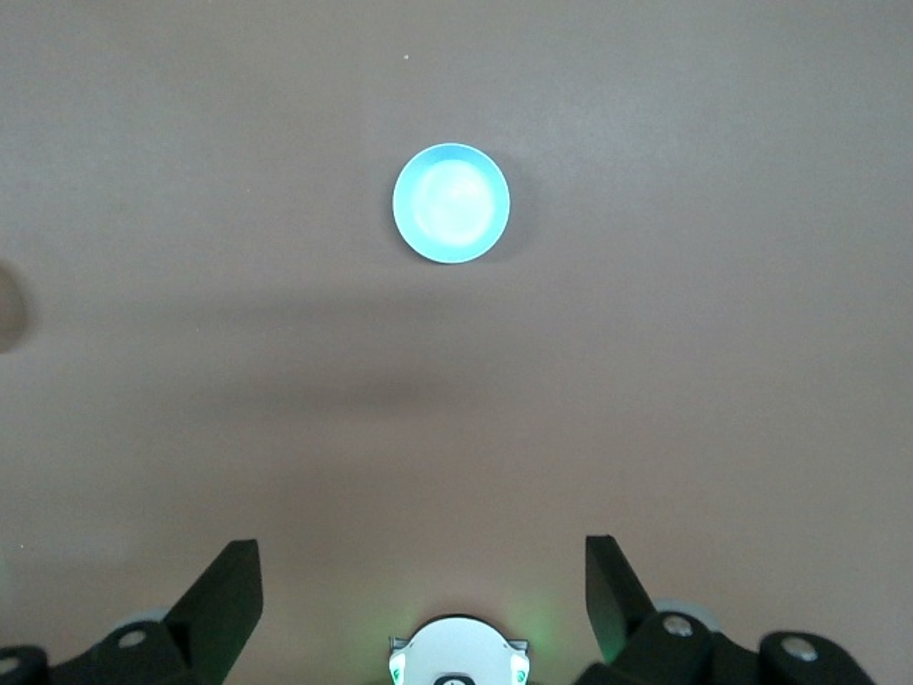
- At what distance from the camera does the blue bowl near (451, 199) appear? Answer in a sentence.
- From the lens, the blue bowl near (451, 199) is about 59.7 cm away.
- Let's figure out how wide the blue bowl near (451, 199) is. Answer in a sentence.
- The real-world width of the blue bowl near (451, 199) is close to 12.4 cm.
